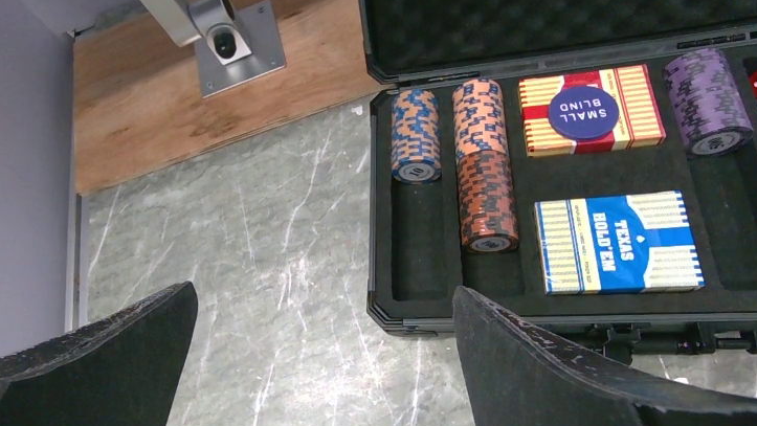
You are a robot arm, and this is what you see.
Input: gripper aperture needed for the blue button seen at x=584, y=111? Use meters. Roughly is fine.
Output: 0.05 meters
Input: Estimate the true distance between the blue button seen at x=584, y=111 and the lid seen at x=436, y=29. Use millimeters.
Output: 142 millimeters
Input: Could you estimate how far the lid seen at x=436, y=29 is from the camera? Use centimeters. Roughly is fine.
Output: 39 centimeters
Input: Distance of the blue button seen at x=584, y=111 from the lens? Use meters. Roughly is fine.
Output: 0.33 meters
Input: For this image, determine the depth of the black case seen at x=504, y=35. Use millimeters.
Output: 375 millimeters
